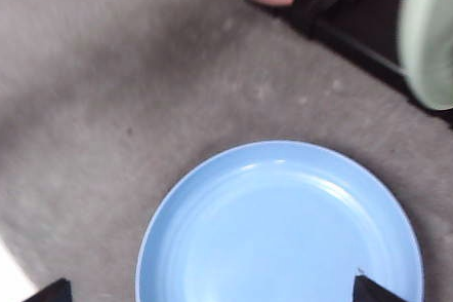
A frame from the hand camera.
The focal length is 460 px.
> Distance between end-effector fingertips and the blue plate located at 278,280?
I'd put it at 8.7in.
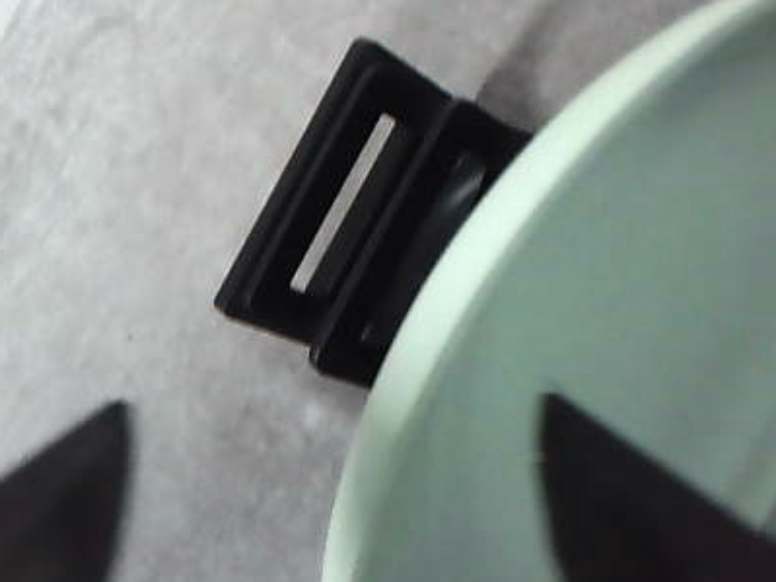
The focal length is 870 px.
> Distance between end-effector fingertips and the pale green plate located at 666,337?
I'd put it at 3.1in.
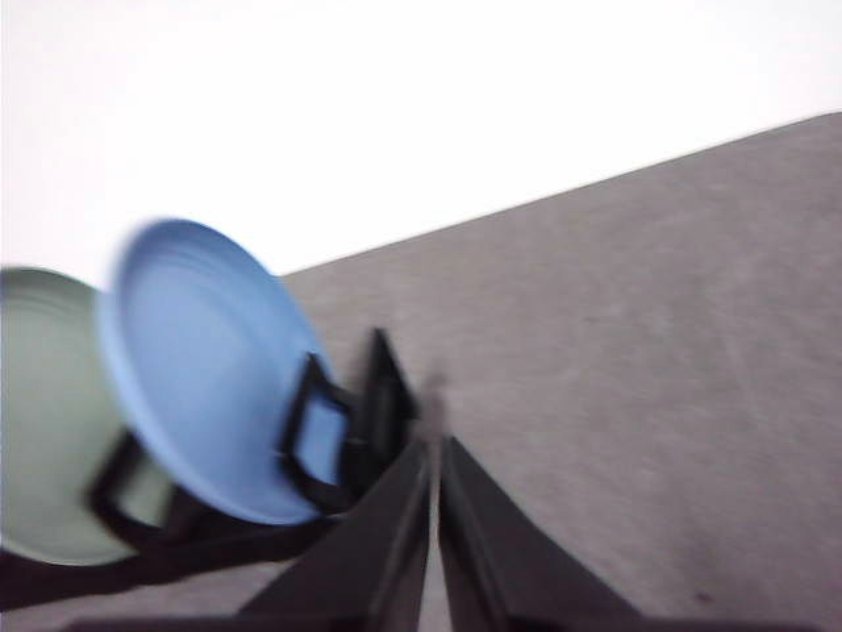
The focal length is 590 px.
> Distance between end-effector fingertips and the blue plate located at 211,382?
I'd put it at 10.8in.
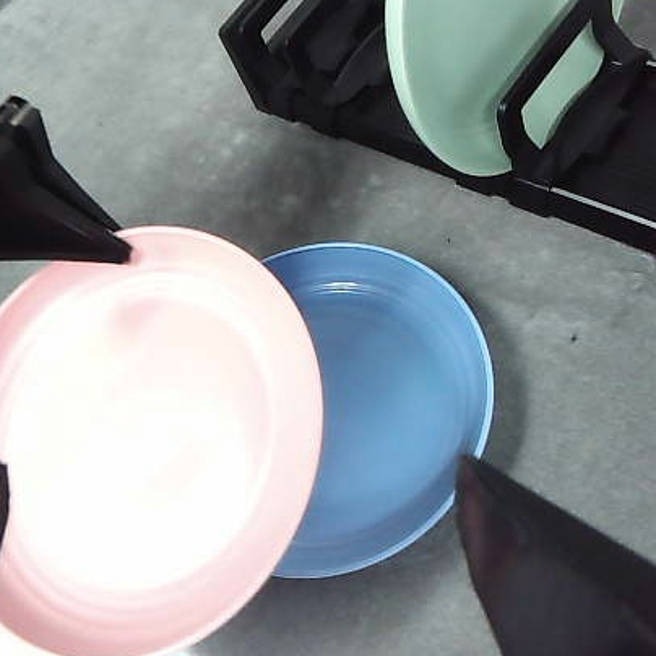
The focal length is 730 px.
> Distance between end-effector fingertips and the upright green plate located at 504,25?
I'd put it at 14.9in.
